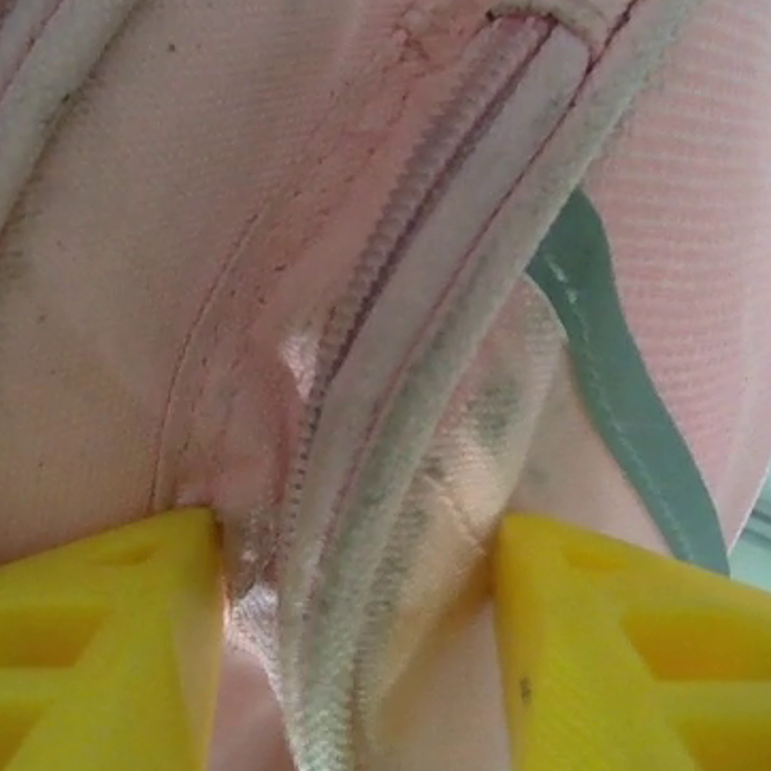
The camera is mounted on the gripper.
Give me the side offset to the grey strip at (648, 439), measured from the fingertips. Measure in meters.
Right: 0.034 m
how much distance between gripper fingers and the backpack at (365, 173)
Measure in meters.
Around 0.044 m
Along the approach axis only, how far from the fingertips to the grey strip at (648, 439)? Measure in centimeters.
Around 1.0 cm
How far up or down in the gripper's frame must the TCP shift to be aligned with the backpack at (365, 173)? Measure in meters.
Up: 0.044 m
